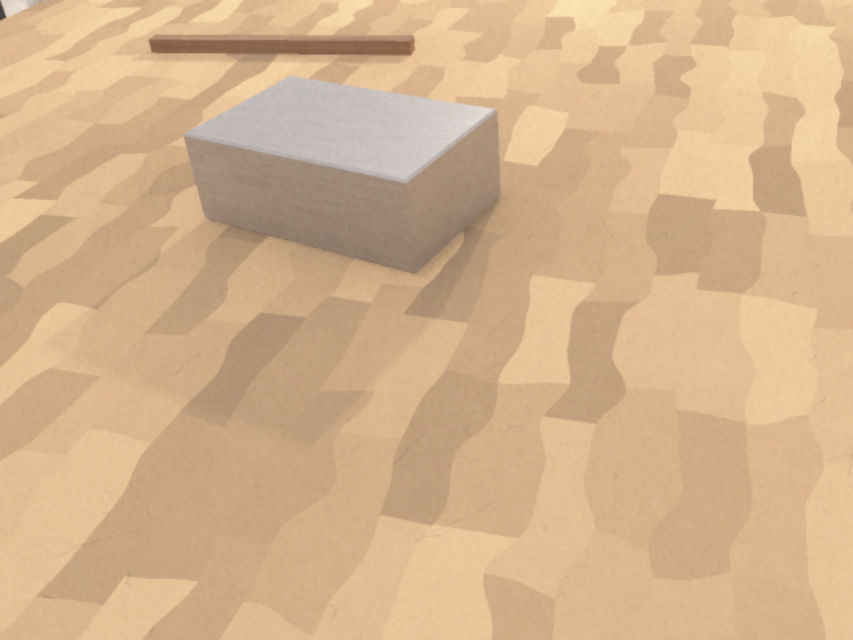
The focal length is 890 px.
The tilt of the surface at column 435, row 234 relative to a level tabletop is 90°.
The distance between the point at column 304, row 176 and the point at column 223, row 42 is 215 millimetres.
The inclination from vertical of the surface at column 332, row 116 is 90°.
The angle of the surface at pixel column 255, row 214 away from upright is 0°.
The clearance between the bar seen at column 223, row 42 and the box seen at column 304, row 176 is 114 millimetres.
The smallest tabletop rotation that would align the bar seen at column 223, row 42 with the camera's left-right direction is 13°.
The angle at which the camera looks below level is 35°.
